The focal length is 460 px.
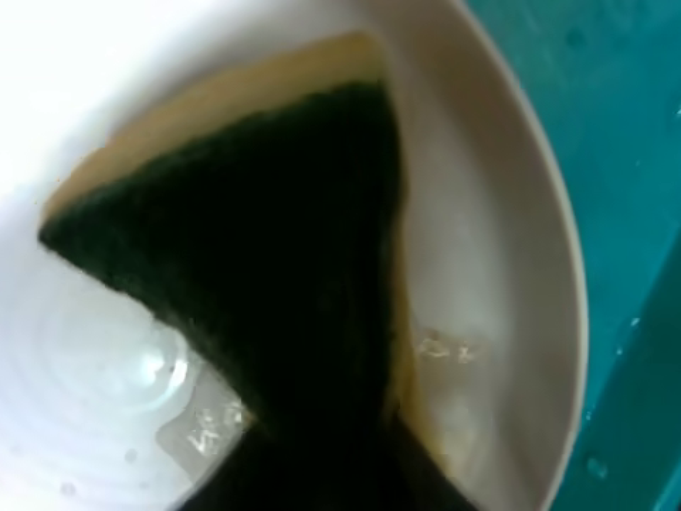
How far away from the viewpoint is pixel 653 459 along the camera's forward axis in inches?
3.83

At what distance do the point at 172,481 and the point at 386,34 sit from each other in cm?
11.3

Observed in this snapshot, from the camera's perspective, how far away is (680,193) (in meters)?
0.092

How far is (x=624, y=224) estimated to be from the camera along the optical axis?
9.4cm

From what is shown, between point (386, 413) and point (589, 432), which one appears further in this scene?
point (589, 432)

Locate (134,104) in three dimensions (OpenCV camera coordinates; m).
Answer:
(-0.041, -0.030, 0.091)

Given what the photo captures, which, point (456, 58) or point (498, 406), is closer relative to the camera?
point (456, 58)

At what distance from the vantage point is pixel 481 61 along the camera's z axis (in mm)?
86

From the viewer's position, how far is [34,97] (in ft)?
0.298

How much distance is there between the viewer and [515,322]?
102 millimetres

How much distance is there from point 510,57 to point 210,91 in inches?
2.26

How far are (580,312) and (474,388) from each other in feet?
0.092

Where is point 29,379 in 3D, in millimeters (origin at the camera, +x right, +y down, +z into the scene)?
(-75, 30, 107)

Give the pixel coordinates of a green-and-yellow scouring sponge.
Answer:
[290, 243]

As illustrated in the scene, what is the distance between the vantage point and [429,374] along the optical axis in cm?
10.3

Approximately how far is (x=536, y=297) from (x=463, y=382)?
0.98 inches

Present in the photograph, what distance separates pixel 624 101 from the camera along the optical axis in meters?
0.088
